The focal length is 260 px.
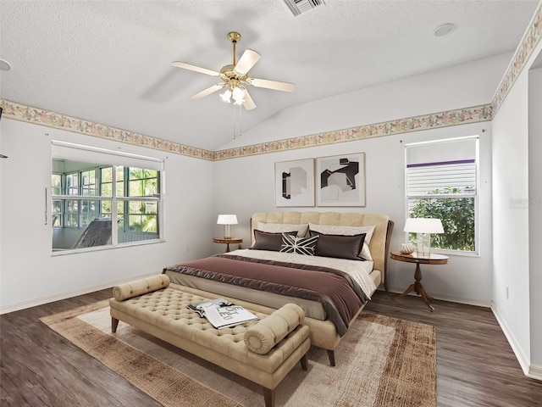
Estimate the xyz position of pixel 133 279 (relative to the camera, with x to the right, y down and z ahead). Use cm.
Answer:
(-239, 132, 449)

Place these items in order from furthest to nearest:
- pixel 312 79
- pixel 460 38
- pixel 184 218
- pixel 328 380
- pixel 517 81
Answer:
pixel 184 218, pixel 312 79, pixel 460 38, pixel 517 81, pixel 328 380

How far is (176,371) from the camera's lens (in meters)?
2.04

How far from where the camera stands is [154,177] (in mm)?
4969

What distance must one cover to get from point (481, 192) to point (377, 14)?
8.28ft

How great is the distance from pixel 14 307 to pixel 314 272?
12.1 feet

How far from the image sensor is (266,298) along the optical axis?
2.38m

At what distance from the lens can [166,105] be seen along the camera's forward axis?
402 centimetres

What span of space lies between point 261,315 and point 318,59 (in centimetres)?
305

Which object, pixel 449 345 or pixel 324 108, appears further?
pixel 324 108

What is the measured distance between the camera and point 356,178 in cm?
419

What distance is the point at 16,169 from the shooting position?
3.22 meters

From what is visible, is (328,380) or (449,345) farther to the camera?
(449,345)

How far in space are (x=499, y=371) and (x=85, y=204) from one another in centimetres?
529

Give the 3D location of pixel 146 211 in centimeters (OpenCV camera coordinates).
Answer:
(-237, 15, 491)

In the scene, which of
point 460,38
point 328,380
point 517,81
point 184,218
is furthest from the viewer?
point 184,218

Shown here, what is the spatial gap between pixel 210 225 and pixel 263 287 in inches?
149

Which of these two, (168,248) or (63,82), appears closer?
(63,82)

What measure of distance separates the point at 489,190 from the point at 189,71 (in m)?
4.12

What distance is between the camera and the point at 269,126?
16.9ft

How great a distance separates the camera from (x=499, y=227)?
292 cm

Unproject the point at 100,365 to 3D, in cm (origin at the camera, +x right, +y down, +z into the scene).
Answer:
(-140, 133, 212)

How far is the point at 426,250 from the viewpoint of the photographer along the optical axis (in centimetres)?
337
